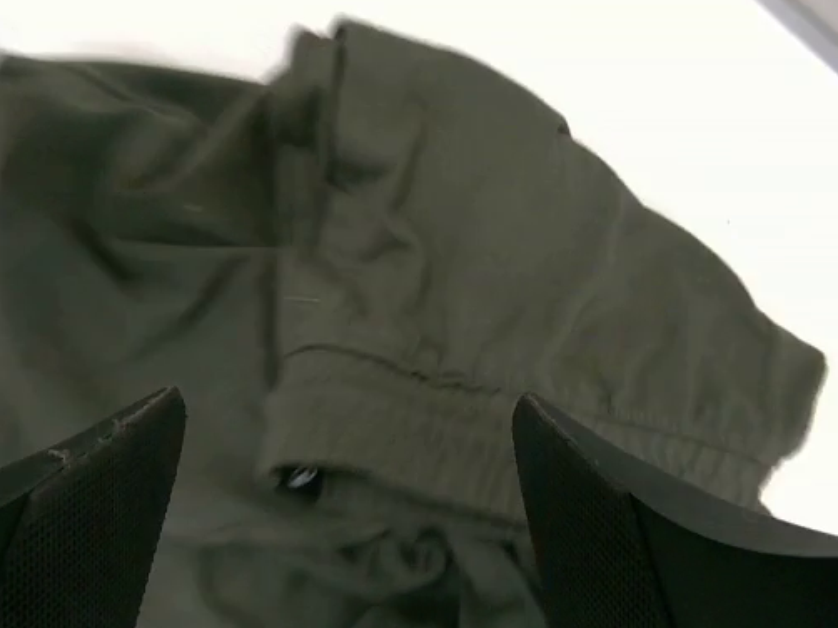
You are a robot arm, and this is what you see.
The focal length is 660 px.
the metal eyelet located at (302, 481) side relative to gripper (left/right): left
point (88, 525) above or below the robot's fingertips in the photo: below
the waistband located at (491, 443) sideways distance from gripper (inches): 2 right
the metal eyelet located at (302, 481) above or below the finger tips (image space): below
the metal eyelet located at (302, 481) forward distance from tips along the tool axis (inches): 1
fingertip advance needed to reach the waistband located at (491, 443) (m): 0.04
